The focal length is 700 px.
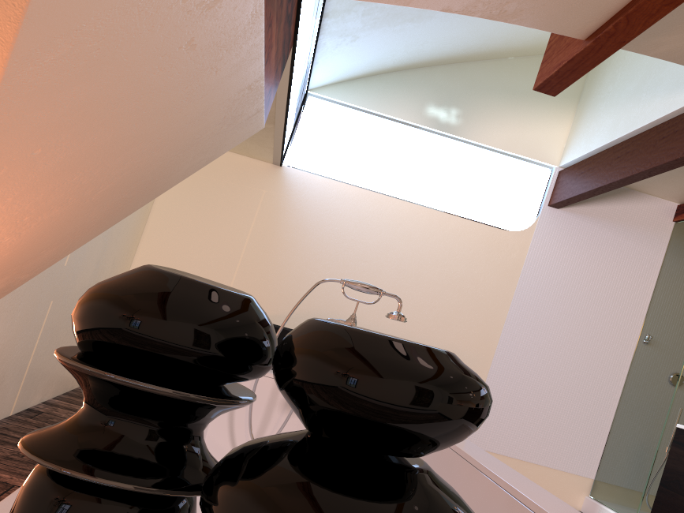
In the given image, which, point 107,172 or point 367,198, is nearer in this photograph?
point 107,172

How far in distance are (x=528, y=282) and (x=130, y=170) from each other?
3853mm

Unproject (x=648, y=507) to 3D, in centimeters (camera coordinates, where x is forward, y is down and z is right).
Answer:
(463, 168, 205)

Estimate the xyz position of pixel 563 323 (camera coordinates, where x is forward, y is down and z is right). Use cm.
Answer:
(543, 52, 172)

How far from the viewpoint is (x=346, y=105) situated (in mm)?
5441

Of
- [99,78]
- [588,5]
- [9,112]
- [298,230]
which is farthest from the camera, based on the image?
[298,230]

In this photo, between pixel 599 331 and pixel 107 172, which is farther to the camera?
pixel 599 331

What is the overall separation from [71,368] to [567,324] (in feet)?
17.8

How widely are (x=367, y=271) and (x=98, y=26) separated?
4057 mm

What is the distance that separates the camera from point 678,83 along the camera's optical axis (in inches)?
161

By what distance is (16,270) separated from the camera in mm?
2446

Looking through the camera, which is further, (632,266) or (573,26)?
(632,266)

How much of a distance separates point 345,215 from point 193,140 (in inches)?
118

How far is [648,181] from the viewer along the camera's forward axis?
17.4ft

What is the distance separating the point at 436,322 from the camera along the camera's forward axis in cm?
532

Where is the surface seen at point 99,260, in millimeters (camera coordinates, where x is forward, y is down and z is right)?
(4173, 22, -1452)

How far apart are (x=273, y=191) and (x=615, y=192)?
2.68 m

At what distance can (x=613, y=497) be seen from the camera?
16.6 ft

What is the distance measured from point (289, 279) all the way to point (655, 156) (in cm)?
258

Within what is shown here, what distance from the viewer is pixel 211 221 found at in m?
5.20

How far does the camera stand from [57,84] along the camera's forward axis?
1423 millimetres

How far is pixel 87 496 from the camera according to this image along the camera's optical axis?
1.21 ft

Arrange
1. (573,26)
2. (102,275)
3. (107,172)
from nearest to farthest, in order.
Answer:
(107,172) < (573,26) < (102,275)
